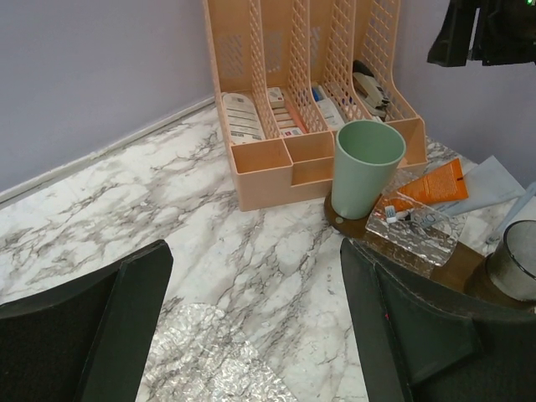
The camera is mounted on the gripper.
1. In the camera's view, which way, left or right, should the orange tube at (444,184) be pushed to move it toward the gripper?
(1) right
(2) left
(2) left
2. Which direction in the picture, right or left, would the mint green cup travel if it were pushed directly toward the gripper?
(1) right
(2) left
(2) left
